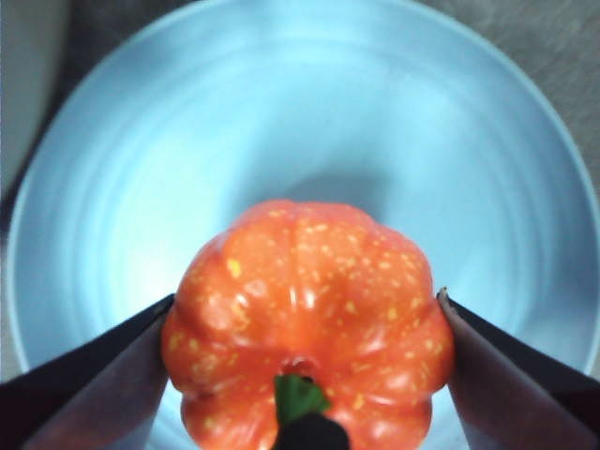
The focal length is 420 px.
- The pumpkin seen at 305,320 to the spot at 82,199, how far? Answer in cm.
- Looks like 10.8 centimetres.
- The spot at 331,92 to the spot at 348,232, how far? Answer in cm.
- Looks like 7.8 centimetres.
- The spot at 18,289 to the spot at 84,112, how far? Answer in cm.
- Looks like 6.5 centimetres.
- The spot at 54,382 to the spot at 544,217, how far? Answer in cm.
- Looks like 15.7 centimetres.
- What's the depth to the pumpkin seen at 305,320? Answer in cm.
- Roughly 9.3 centimetres from the viewpoint.
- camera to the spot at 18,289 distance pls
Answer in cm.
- Looks like 14.5 centimetres.
